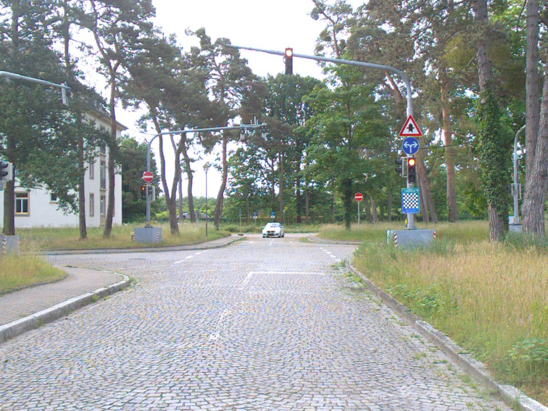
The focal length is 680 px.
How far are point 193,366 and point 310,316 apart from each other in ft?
13.2

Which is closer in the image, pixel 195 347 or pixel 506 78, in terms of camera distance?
pixel 195 347

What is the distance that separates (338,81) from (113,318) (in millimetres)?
44616

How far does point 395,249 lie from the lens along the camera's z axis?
20282 mm

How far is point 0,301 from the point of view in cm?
1288

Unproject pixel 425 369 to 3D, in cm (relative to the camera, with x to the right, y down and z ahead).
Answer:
(164, 170, 728)

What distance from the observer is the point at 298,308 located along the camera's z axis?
12013 mm

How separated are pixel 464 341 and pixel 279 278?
963cm

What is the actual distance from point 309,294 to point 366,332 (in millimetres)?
4638

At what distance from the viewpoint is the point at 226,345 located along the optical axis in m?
8.36

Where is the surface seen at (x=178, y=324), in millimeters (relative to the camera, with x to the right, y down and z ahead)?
(-1438, 1711, 10342)

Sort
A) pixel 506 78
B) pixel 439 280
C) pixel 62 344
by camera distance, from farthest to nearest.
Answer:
pixel 506 78, pixel 439 280, pixel 62 344

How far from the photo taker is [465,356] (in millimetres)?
7759

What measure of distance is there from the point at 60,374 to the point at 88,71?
1413 inches

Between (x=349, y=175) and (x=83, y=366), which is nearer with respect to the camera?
(x=83, y=366)

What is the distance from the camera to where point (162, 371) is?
6.95 m

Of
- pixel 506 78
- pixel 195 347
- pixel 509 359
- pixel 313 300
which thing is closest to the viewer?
pixel 509 359

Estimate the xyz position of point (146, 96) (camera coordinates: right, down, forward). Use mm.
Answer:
(-7617, -6233, 41228)

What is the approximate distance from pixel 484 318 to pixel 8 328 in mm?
6661

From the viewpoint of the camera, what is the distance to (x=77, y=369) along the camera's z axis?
24.4 ft

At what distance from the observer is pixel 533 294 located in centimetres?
771

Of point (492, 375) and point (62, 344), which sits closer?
point (492, 375)

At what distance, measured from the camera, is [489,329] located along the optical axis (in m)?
8.18
